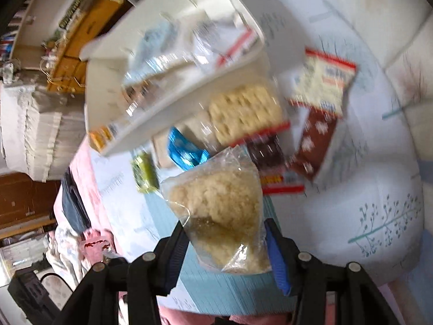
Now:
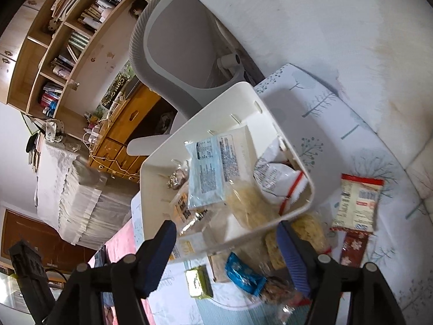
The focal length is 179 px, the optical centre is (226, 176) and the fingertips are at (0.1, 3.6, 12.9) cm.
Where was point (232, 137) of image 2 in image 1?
[186, 20]
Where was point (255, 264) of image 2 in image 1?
[200, 141]
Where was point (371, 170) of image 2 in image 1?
[341, 54]
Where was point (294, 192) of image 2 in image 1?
[239, 49]
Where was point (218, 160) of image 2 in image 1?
[165, 37]
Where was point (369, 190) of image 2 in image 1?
[338, 69]
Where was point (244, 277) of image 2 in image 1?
[186, 153]
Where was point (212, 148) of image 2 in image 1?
[162, 30]
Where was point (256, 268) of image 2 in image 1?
[201, 145]
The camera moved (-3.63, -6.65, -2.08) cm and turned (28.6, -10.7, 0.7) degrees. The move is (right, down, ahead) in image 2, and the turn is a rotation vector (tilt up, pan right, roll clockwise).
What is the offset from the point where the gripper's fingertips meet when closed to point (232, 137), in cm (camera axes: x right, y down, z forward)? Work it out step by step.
Same point in image 1: (186, 20)
Lens distortion: too large to triangulate
Depth ≈ 34.2 cm
Right of the camera ≈ 1.0 cm
Down from the camera ≈ -7.6 cm
Offset = (right, down, depth) - fingertips = (1.0, -7.6, 34.2) - (0.1, 3.6, 12.9) = (0.9, -11.2, 21.3) cm
Between the fingers? no
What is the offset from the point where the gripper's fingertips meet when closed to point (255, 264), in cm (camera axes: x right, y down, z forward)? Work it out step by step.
Same point in image 1: (200, 141)
Lens distortion: too large to triangulate
Depth ≈ 25.6 cm
Right of the camera ≈ 4.6 cm
Down from the camera ≈ 14.0 cm
Offset = (right, down, depth) - fingertips = (4.6, 14.0, 25.6) - (0.1, 3.6, 12.9) = (4.5, 10.4, 12.7) cm
Between the fingers? no
